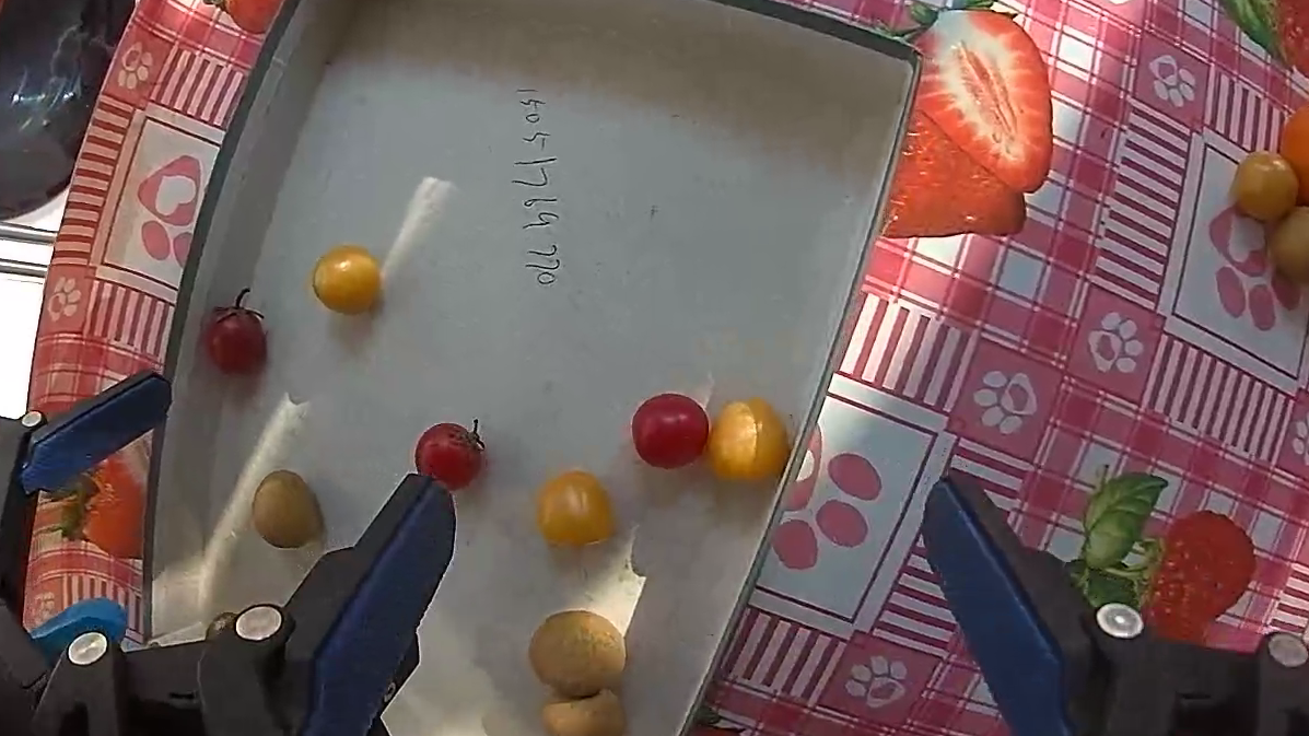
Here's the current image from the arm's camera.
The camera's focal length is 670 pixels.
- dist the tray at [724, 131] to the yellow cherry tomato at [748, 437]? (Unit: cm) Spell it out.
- nine centimetres
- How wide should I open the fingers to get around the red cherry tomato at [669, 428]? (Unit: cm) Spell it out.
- two centimetres
